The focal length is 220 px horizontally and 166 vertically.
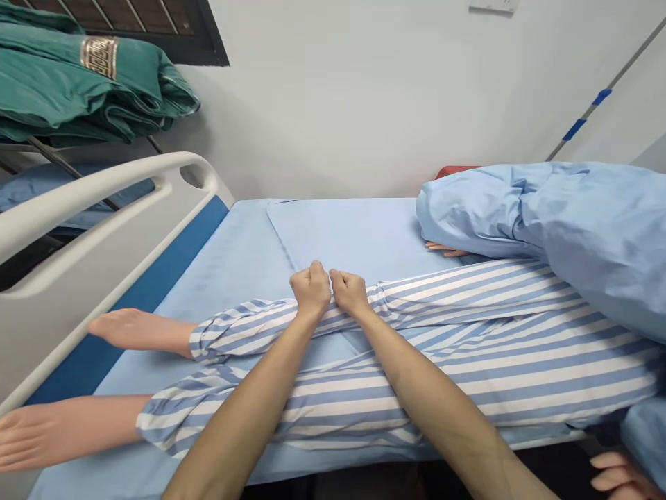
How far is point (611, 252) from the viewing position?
248 millimetres

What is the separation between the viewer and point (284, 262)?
61.4cm

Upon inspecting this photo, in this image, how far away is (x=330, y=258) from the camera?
0.614 meters

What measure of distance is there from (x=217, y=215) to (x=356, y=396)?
77.4cm

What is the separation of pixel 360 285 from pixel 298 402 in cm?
22.5

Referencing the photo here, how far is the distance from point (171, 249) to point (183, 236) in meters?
0.061

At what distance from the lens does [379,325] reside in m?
0.325

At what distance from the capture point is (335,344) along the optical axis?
1.418 ft

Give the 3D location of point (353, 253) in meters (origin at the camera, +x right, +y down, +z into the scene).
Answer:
(0.065, 0.013, 0.628)

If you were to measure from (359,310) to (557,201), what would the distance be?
42.5 cm

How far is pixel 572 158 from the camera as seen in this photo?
3.184 feet

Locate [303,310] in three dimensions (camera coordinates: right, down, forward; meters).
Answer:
(-0.040, 0.116, 0.324)

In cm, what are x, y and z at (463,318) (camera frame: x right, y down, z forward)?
(27.5, 18.8, 41.5)

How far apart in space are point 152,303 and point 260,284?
210 millimetres

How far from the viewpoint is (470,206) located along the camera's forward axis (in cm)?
45.1

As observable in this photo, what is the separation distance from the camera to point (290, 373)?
282mm

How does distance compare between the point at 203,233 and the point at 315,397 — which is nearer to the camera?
the point at 315,397

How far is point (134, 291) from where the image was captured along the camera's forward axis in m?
0.492

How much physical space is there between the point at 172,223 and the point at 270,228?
23.9cm
